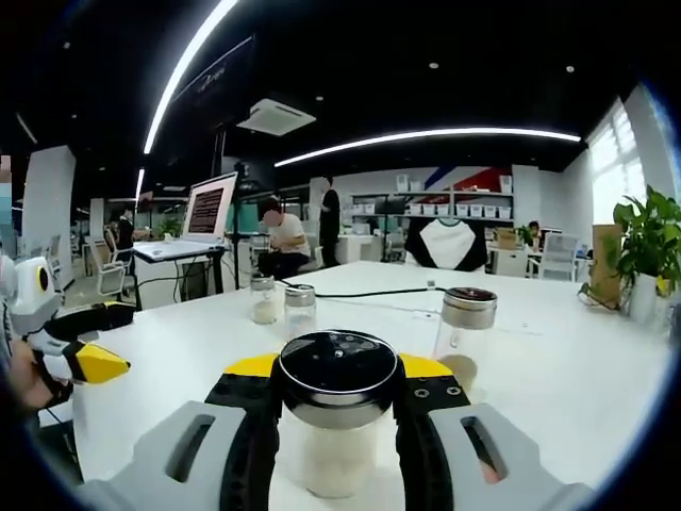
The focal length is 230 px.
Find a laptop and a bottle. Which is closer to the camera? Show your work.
Laptop: at (209, 202), depth ~ 69.2 cm
Bottle: at (299, 303), depth ~ 30.3 cm
Depths: 30.3 < 69.2
Closer to the camera: bottle
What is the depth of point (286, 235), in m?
2.24
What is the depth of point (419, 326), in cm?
38.4
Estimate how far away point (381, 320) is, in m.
0.42
